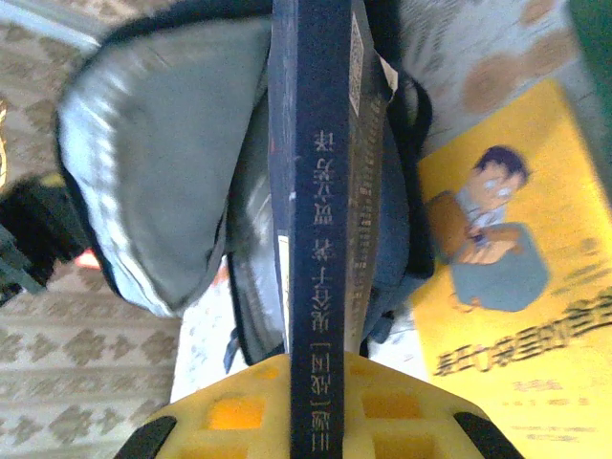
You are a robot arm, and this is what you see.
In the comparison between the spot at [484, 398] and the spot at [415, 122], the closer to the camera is the spot at [484, 398].
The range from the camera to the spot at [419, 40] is 34.3 centimetres.
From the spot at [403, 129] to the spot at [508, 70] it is 8.3 centimetres.
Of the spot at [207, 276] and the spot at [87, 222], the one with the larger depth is the spot at [207, 276].
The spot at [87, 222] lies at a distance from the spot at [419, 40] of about 32.0 centimetres.
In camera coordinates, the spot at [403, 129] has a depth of 29.5 centimetres.
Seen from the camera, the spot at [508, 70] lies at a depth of 26.7 centimetres.
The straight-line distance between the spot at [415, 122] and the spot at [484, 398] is 20.8 centimetres.
